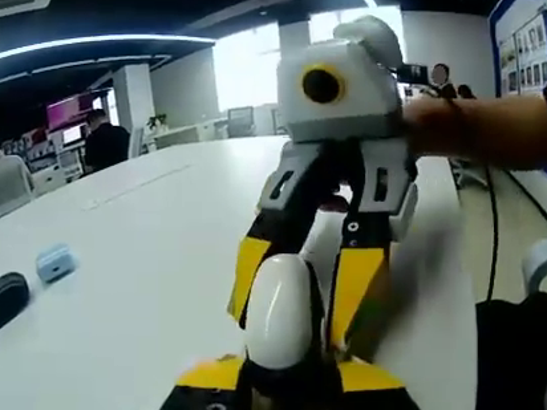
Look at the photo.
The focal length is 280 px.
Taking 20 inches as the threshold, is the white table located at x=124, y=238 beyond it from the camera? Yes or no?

No

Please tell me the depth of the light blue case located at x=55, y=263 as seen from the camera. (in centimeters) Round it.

22 centimeters

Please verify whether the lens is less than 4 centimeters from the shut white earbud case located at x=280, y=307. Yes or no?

No

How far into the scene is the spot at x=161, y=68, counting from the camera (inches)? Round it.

231 inches

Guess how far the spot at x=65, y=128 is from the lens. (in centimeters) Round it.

239 centimeters

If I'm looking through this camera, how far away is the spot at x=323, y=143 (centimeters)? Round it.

19 centimeters

